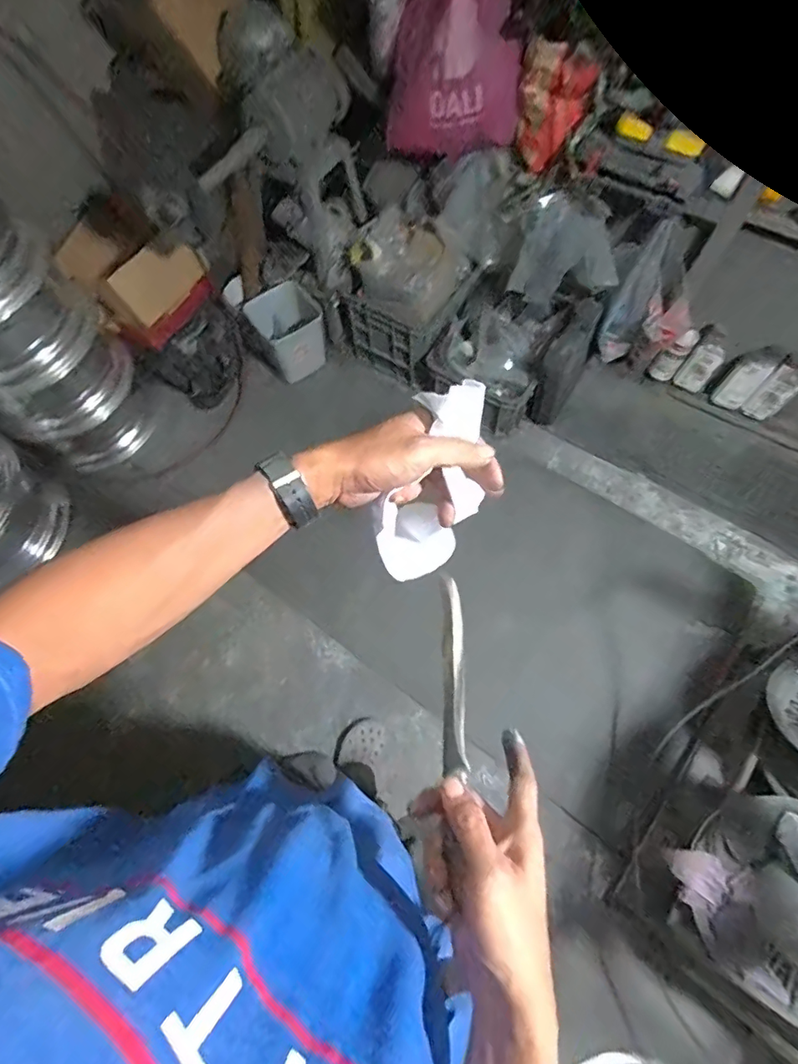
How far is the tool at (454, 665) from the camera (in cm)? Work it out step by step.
Edge pixels: (453, 578), (456, 777)
Actual size parallel to the image plane ≈ 17.6 cm
Size in pixels = √((456 − 453)² + (777 − 578)²) = 199 px
Focal length ≈ 480 px
Depth = focal length × actual size ÷ size in pixels = 480 × 17.6 ÷ 199 = 42.5 cm
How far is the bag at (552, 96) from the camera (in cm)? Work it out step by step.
Edge pixels: (565, 42), (538, 173)
Actual size parallel to the image plane ≈ 31.4 cm
Size in pixels = √((565 − 538)² + (173 − 42)²) = 134 px
Depth = focal length × actual size ÷ size in pixels = 480 × 31.4 ÷ 134 = 112.5 cm
